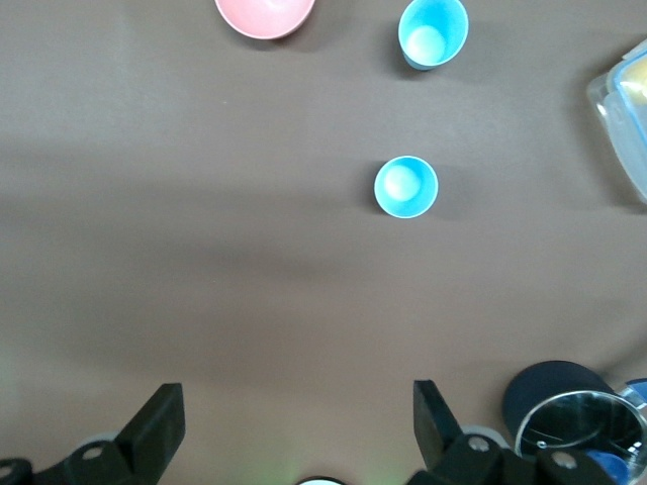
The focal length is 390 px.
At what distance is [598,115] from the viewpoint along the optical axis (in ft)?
1.680

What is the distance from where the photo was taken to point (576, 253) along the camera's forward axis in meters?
0.554

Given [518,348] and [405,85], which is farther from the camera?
[518,348]

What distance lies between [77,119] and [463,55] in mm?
580

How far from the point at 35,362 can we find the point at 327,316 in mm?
556

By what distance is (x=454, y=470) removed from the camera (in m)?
0.093

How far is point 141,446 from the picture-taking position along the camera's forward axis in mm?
115

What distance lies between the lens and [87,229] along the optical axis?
64.4cm

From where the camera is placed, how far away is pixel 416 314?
0.605 metres

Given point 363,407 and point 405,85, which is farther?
point 363,407

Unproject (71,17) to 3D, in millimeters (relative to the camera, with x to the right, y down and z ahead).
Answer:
(-375, -334, 571)

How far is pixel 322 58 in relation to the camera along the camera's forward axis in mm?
540

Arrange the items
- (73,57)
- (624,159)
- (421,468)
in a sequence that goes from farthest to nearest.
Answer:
(421,468), (73,57), (624,159)

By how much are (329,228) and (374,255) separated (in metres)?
0.079

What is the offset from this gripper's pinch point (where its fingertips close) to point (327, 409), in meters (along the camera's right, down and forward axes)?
(0.013, 0.222, 0.499)

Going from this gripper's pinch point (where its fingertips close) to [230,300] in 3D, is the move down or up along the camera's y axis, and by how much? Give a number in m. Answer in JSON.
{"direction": "down", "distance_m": 0.033}

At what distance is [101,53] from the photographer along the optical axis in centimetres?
57.7

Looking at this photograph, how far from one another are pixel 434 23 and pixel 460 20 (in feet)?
0.188

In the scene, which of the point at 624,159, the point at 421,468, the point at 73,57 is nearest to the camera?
the point at 624,159

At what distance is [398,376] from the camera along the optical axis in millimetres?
633

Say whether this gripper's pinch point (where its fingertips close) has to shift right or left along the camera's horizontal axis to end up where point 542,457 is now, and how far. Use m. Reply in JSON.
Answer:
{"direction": "right", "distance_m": 0.065}

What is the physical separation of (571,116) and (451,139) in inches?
6.19

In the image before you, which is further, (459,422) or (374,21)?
(459,422)

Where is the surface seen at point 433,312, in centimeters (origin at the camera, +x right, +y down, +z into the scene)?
(16.5, 10.6, 60.1)

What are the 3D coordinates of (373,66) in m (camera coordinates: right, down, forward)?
(0.065, -0.244, 0.534)

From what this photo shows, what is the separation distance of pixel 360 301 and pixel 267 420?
0.280 m

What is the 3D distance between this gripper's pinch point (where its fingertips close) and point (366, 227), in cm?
43.6
